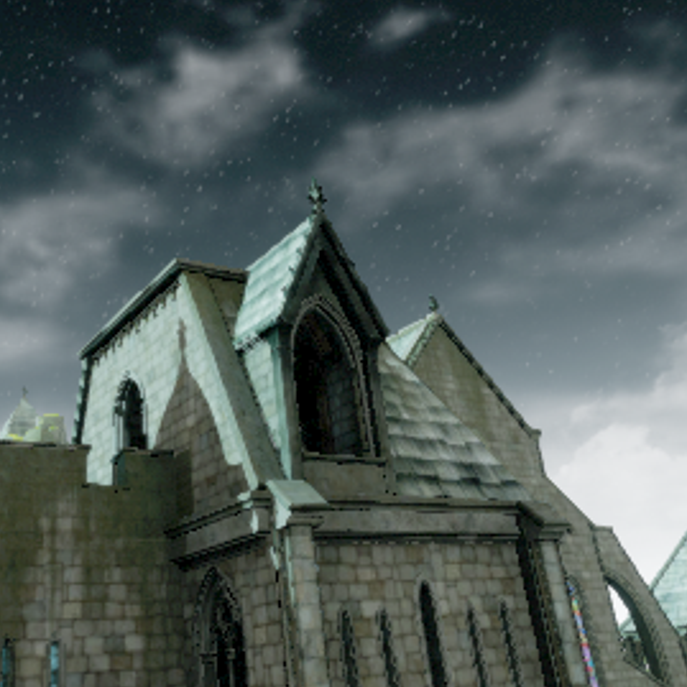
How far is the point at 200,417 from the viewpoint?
17797 mm

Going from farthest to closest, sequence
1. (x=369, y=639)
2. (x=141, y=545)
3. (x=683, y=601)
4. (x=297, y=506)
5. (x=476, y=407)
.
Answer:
1. (x=683, y=601)
2. (x=476, y=407)
3. (x=141, y=545)
4. (x=369, y=639)
5. (x=297, y=506)

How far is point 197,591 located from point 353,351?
6075 millimetres

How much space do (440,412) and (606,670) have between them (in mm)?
28162

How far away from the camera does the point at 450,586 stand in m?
17.7

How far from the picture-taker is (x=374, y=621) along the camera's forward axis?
16191 millimetres

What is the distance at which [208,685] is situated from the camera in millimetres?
16559

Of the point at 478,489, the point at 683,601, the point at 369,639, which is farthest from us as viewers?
the point at 683,601

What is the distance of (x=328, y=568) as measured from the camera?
16.0m

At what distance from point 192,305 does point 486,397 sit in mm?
28698

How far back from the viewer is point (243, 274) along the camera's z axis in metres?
20.2

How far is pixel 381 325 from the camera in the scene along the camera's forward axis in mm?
18400

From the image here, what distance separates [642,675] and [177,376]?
35.1 meters

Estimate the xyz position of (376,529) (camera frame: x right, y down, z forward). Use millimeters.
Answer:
(547, 3714, 16792)

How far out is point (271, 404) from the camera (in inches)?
662

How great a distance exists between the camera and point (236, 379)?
1732 centimetres

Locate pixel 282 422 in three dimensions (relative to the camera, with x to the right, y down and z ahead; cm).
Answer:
(-131, 158, 1639)

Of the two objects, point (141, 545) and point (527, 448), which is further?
point (527, 448)

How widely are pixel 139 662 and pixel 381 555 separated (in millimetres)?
5333

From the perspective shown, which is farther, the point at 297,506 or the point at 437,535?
the point at 437,535

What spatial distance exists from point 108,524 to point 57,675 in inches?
118

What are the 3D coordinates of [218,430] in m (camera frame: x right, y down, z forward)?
(-2.71, 1.83, 17.09)

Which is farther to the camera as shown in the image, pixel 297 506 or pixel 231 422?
pixel 231 422
